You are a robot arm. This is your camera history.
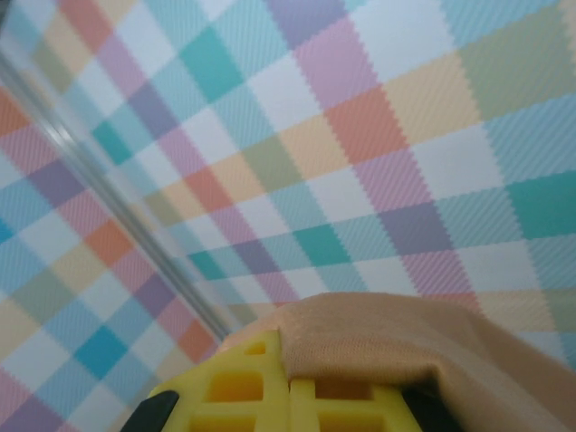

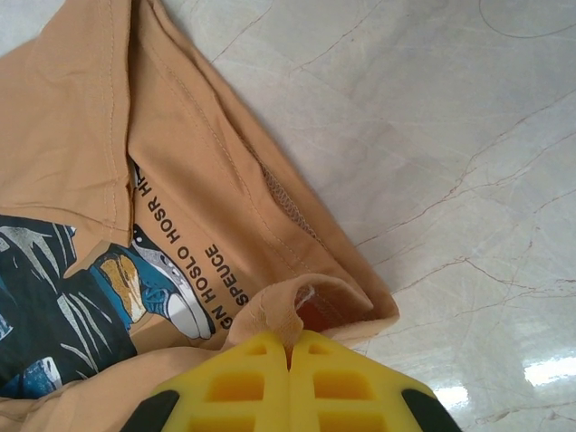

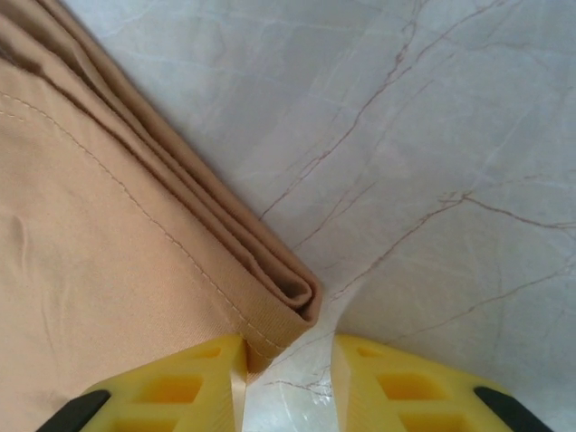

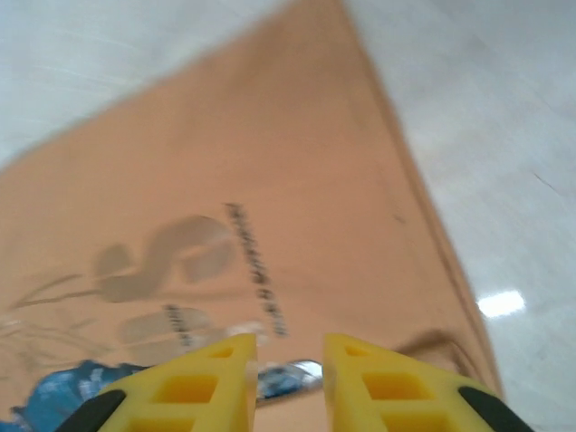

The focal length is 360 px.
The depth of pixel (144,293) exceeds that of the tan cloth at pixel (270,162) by 3.5 cm.
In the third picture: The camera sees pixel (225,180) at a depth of 9.0 cm.
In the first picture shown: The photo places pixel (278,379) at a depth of 6.7 cm.
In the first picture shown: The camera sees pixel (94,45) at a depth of 60.8 cm.
